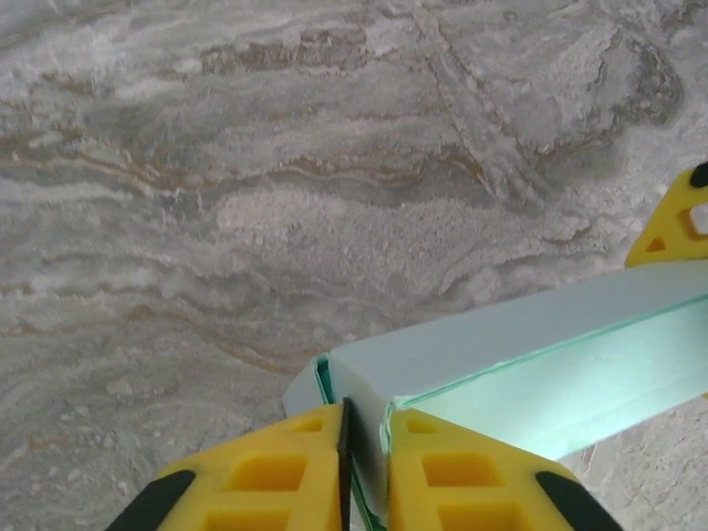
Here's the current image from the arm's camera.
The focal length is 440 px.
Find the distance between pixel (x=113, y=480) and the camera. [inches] Depth: 6.7 in.
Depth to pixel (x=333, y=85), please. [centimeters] Maybe 28.9 cm.
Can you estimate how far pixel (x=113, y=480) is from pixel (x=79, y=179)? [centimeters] Around 14.9 cm, point to point.
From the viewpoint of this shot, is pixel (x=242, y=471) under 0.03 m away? no
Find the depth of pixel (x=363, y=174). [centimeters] Its depth is about 26.1 cm.
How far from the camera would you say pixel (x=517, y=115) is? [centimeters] Looks like 31.1 cm.
